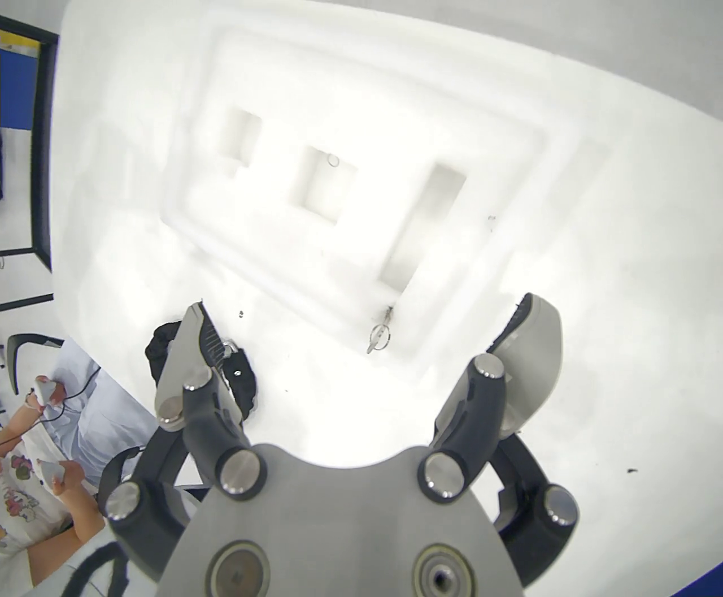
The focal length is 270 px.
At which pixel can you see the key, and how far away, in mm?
(378, 336), 218 mm

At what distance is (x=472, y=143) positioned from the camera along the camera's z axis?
0.554 ft

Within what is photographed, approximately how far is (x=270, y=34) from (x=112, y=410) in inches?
33.32

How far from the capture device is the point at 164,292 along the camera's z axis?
364 millimetres

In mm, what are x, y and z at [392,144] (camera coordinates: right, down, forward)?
(28, -100, 187)

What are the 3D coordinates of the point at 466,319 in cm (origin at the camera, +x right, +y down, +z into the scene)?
(9.5, 2.8, 22.4)

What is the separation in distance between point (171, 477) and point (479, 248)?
0.19 meters

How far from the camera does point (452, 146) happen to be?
0.17 m

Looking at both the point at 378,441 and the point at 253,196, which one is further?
the point at 378,441

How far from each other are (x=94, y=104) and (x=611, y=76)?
0.54 m

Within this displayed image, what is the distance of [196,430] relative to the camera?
0.226ft

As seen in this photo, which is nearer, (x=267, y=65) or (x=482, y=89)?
(x=482, y=89)

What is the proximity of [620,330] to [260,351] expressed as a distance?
338 mm

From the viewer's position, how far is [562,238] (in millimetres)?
185

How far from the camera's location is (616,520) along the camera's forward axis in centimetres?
20.6

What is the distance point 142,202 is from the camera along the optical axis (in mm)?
337

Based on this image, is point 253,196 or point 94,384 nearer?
point 253,196

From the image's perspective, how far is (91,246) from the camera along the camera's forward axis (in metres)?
0.41
